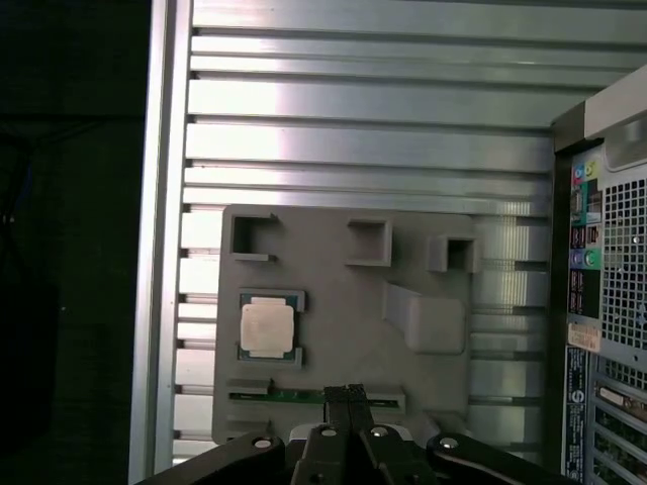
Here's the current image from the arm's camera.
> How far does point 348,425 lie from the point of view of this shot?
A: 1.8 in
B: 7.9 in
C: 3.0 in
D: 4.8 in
D
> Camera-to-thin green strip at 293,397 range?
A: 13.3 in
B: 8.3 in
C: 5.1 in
A
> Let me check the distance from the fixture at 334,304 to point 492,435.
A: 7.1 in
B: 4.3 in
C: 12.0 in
A
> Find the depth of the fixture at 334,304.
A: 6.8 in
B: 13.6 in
B
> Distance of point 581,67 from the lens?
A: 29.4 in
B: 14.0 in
B
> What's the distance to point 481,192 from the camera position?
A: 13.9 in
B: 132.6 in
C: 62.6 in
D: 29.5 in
A
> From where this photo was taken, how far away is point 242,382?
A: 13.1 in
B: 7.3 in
A
